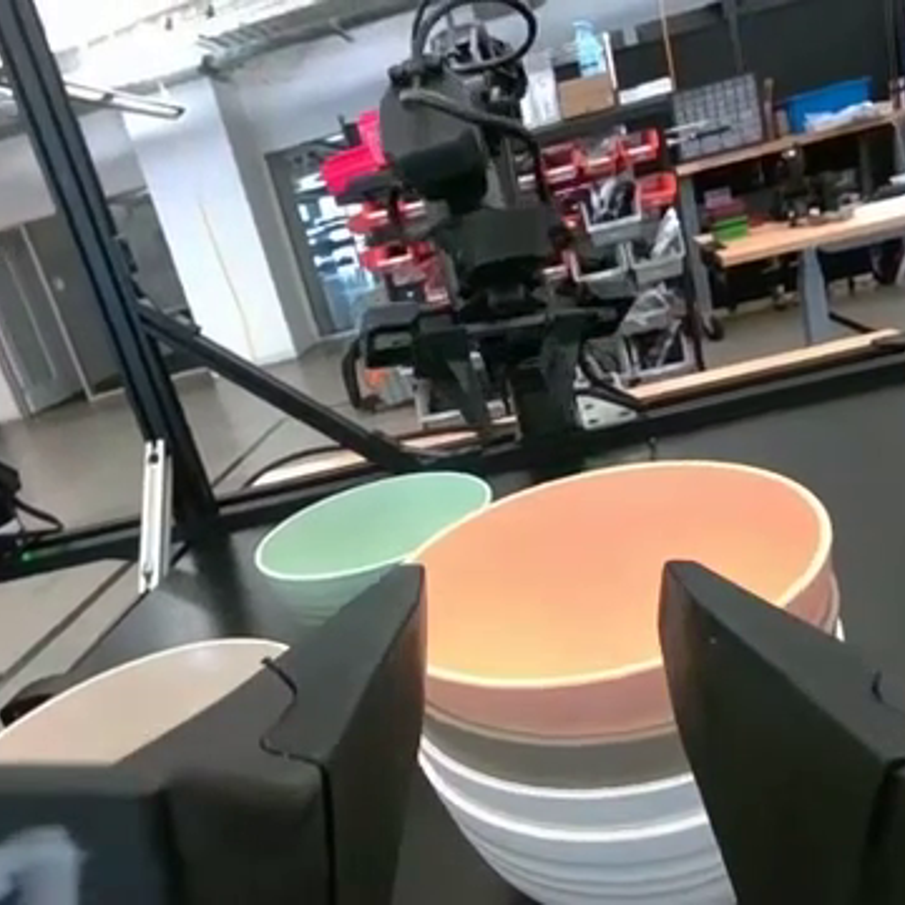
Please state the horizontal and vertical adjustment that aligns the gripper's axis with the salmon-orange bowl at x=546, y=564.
Go 2.4 cm right and 10.9 cm down.
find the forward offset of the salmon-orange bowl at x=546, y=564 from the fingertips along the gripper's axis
The salmon-orange bowl at x=546, y=564 is 21.0 cm ahead.
